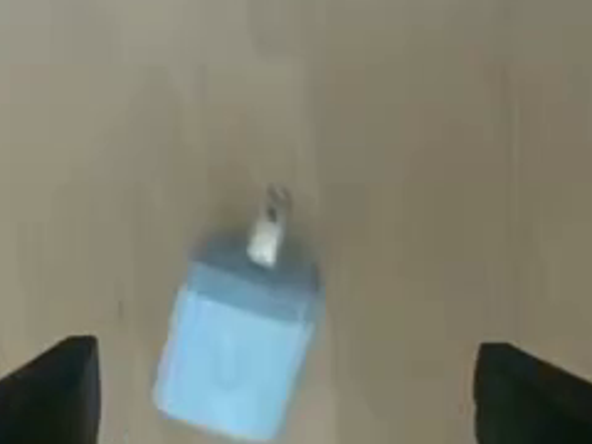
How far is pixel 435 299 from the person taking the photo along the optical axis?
0.669 ft

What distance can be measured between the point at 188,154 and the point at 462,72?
6.9 cm

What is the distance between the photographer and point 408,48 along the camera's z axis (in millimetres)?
194

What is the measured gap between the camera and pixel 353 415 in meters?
0.211

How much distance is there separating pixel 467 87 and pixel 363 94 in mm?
24

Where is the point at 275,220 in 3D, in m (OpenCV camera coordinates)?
(-0.006, 0.000, 0.203)

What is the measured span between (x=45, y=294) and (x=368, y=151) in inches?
3.68

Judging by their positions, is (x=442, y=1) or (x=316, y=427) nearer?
(x=442, y=1)

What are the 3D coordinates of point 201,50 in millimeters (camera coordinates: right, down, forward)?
(-24, -42, 197)

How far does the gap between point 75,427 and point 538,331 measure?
15.1cm

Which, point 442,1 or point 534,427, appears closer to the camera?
point 534,427

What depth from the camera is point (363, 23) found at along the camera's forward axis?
193 mm

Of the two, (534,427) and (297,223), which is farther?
(297,223)

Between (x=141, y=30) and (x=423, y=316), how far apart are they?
100 mm

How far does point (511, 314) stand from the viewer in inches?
8.00

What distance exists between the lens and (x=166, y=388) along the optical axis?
0.598 feet

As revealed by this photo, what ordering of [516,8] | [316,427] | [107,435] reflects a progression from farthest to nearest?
[316,427]
[516,8]
[107,435]

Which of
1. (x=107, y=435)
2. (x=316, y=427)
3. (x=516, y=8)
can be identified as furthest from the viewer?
(x=316, y=427)

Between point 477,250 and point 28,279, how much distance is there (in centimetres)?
11.7

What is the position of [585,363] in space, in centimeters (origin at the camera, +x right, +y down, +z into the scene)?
(7.1, 3.5, 20.4)

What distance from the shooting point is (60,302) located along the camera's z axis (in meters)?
0.210

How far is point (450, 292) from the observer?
203 millimetres

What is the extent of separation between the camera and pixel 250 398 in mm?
179
